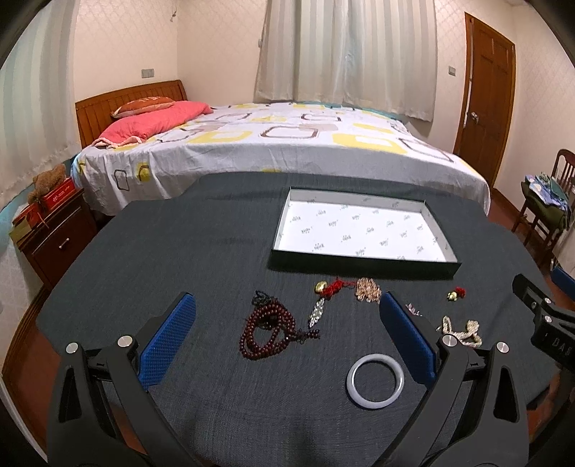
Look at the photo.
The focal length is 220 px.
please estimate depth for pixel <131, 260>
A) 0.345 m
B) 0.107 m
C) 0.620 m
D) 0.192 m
A
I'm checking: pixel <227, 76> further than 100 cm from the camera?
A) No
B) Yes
B
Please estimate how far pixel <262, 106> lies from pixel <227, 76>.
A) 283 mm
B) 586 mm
B
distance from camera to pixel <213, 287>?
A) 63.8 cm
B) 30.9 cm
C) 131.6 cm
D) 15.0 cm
B
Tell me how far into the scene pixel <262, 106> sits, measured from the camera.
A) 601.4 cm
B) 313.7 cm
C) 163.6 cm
C
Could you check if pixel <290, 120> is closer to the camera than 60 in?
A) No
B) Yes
B
